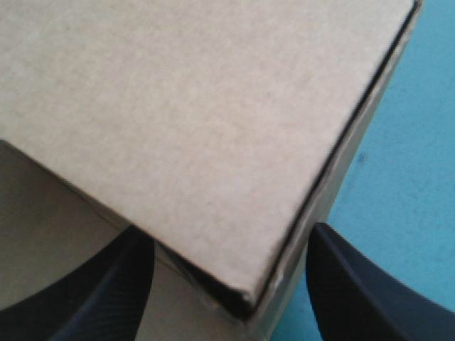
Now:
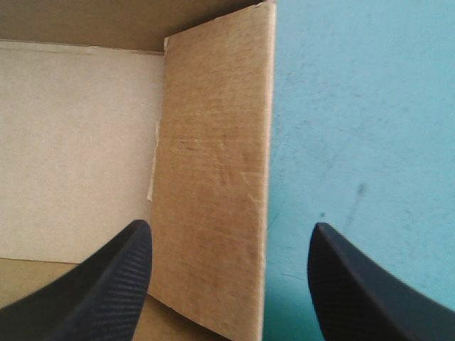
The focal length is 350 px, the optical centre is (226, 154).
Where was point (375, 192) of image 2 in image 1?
[377, 160]
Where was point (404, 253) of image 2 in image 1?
[415, 220]
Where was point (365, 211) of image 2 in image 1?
[367, 177]
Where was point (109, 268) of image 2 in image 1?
on the gripper
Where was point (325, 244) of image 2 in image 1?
on the gripper
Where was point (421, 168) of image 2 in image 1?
[423, 139]
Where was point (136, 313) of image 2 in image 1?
on the gripper
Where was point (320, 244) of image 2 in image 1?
on the gripper
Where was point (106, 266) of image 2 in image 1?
on the gripper
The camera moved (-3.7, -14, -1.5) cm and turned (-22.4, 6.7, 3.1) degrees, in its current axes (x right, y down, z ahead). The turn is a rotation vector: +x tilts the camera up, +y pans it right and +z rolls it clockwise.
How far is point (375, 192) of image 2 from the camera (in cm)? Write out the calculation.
Match in image 1: (377, 160)
Lens distortion: small
With the camera's turn undone = (377, 160) rotated by (22.4, -6.7, -3.1) degrees = (336, 12)
Shift in y = 12 − 192 = -180 px
Pixels from centre = 12 − 154 = -142 px
Depth = (focal length × move down − pixels from centre × move ahead) / shift = (350 × (-14) − (-142) × (-1.5)) / (-180) = (-4900 − 213) / (-180) = -5113 / (-180) = 28.4 cm
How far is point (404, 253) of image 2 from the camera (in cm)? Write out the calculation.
Match in image 1: (415, 220)
Lens distortion: small
With the camera's turn undone = (415, 220) rotated by (22.4, -6.7, -3.1) degrees = (366, 73)
Shift in y = 73 − 253 = -180 px
Pixels from centre = 73 − 154 = -81 px
Depth = (focal length × move down − pixels from centre × move ahead) / shift = (350 × (-14) − (-81) × (-1.5)) / (-180) = (-4900 − 121.5) / (-180) = -5021.5 / (-180) = 27.9 cm
